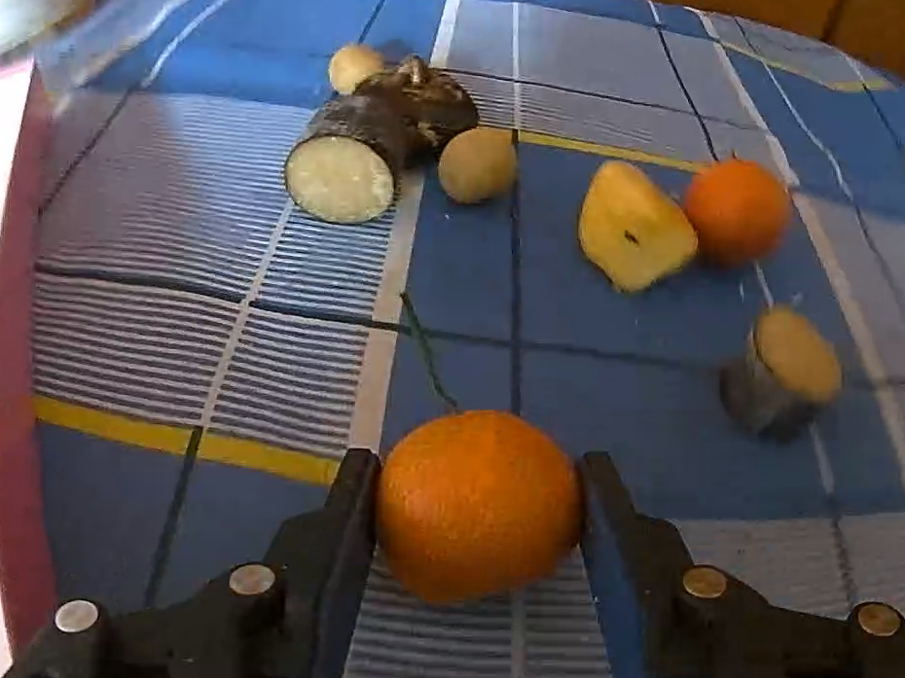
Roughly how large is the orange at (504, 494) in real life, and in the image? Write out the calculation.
Physical span ~ 3.6 cm
Edges: (377, 529), (576, 475)
Apparent span = sqrt((576 - 377)**2 + (529 - 475)**2) = 206 px
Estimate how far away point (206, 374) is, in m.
0.14
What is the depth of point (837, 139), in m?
0.29
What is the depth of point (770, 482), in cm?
14.7
